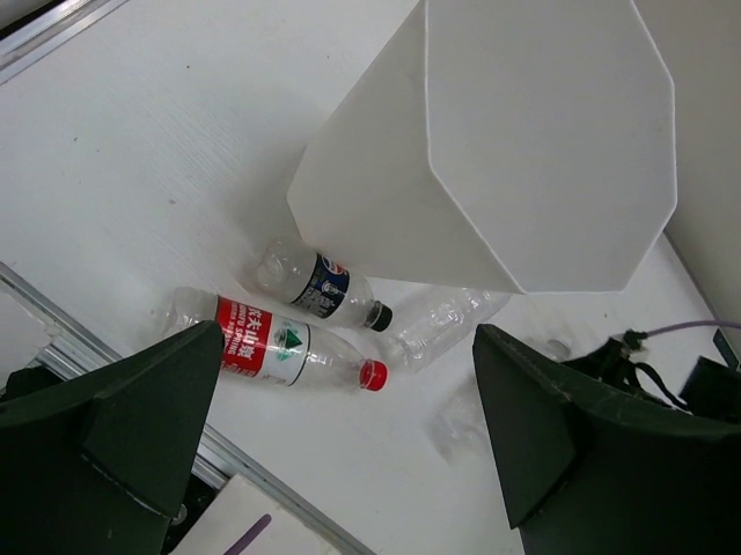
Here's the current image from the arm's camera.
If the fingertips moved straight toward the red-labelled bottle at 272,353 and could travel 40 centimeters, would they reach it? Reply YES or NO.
YES
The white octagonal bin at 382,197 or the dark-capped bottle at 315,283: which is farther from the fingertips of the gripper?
The dark-capped bottle
